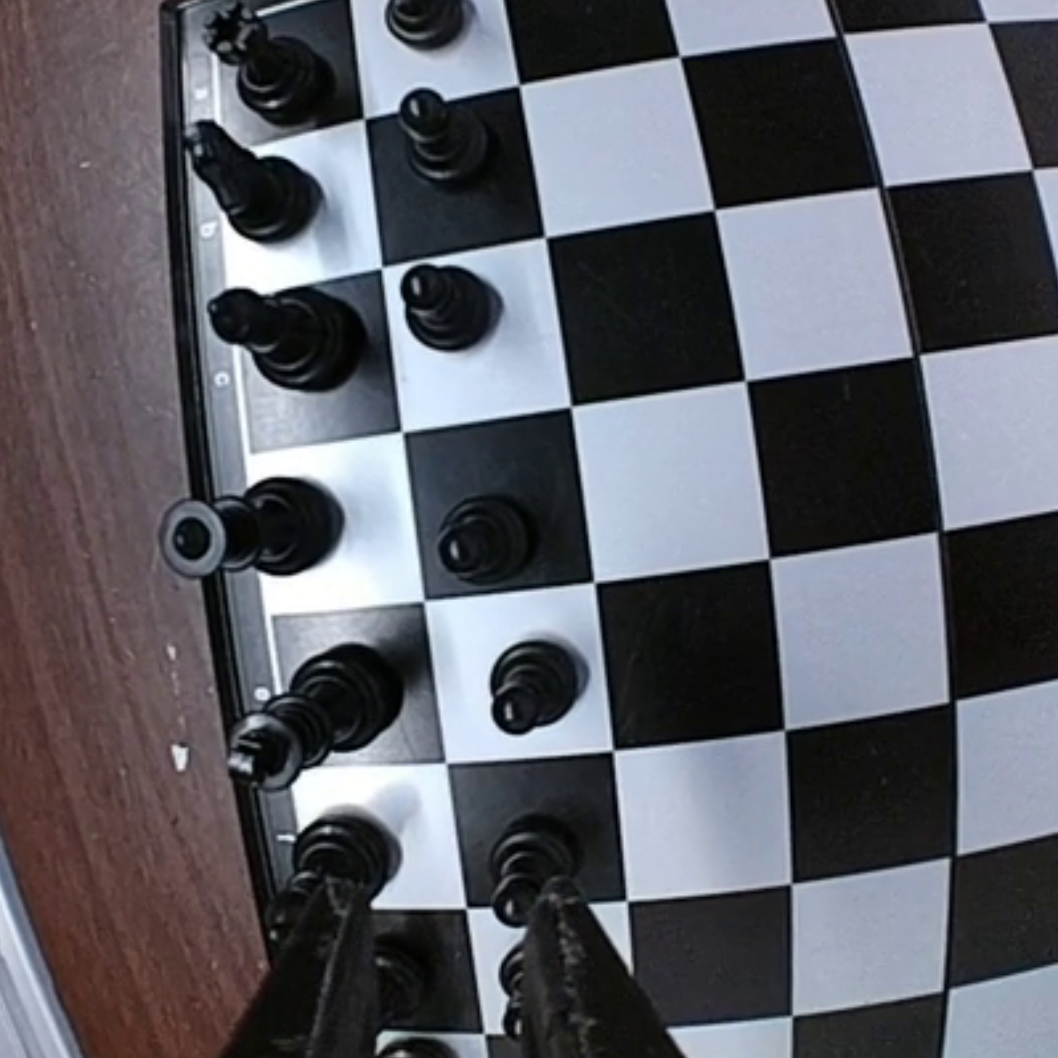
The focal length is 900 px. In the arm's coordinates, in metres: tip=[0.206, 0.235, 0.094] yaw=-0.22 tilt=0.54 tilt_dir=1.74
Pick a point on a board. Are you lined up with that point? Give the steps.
Board: pixel (857, 396)
Where the gripper would land: (528, 759)
Error right in the picture ≈ 0.062 m
Error up in the picture ≈ 0.064 m
Picture right, in the arm's axes = (cos(yaw), sin(yaw)) = (cos(-0.22), sin(-0.22)) = (0.976, -0.218)
Picture up, in the arm's axes = (-sin(yaw), cos(yaw)) = (0.218, 0.976)
Move = error right × picture right + error up × picture up = 0.062 × (0.976, -0.218) + 0.064 × (0.218, 0.976) = (0.074, 0.049) m
Goal = tip + move = (0.206, 0.235) + (0.074, 0.049) = (0.280, 0.284) m
Length of the move = √(0.074² + 0.049²) = 0.089 m
Lined up (within 0.02 m)? 0.089 ≥ 0.02, so no
